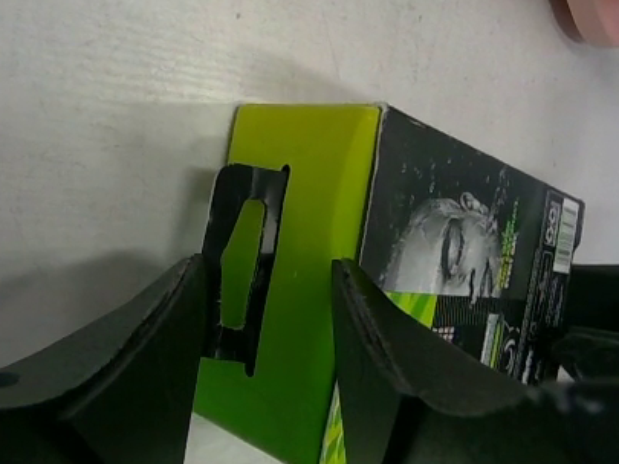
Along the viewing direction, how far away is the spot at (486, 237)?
205 mm

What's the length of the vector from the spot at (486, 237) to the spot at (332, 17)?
95 mm

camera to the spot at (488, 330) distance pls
217 mm

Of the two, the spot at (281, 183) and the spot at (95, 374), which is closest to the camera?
the spot at (95, 374)

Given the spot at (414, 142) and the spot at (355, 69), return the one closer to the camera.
the spot at (414, 142)

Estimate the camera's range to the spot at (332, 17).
213 mm

